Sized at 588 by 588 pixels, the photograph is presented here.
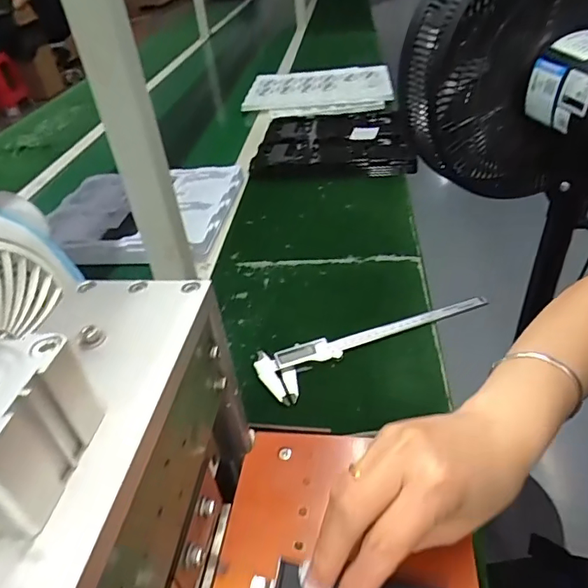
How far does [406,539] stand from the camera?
22.9 cm

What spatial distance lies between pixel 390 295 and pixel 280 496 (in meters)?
0.40

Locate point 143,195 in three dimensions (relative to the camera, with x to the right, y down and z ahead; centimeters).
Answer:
(-16.3, -10.7, 52.9)

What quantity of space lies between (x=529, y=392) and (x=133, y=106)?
1.389 feet

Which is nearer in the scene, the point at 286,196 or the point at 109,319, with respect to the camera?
the point at 109,319

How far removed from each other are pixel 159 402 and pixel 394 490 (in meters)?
0.12

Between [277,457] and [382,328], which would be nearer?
[277,457]

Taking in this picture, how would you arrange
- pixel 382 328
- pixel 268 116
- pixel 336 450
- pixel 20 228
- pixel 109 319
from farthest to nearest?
pixel 268 116 > pixel 382 328 > pixel 20 228 > pixel 336 450 > pixel 109 319

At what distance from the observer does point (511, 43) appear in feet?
2.14

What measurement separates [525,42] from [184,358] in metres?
0.68

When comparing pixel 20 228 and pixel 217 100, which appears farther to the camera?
pixel 217 100

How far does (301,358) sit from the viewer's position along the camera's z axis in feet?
1.75

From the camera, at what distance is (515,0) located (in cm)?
58.2

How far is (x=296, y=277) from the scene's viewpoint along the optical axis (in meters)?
0.67

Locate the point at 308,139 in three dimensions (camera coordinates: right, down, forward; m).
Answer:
(0.031, -0.330, 1.044)

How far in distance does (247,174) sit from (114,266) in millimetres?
327

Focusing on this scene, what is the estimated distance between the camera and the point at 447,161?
25.07 inches

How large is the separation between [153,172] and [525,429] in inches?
16.60

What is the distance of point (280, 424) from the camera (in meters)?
0.48

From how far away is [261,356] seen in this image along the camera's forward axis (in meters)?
0.55

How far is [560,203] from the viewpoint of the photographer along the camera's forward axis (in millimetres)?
632

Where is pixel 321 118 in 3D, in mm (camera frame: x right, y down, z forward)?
(64, -416, 1159)

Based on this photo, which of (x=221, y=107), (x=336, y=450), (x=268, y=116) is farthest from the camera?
(x=221, y=107)
